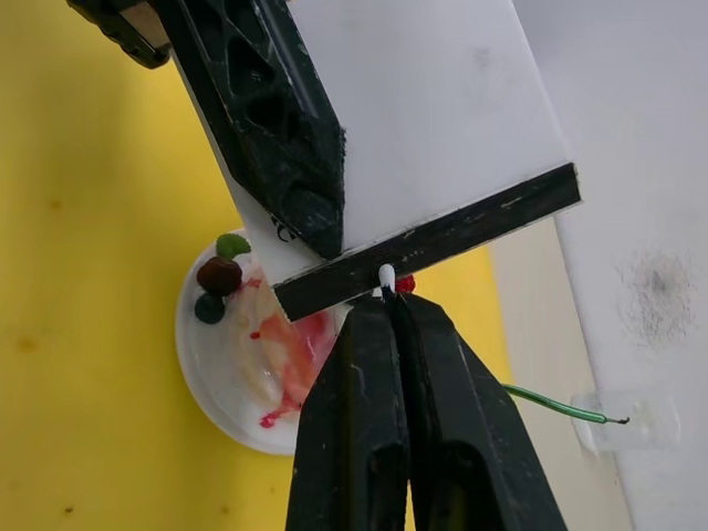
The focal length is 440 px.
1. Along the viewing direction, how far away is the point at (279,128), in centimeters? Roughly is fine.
10 centimeters from the camera.
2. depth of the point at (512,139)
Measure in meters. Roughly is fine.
It's about 0.11 meters away.
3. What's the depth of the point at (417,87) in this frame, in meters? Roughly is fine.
0.11 meters, roughly.
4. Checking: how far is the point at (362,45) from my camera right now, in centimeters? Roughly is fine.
It's 10 centimeters away.
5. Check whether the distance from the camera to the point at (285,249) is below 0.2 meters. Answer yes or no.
Yes.
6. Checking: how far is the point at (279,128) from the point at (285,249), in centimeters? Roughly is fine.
Around 3 centimeters.
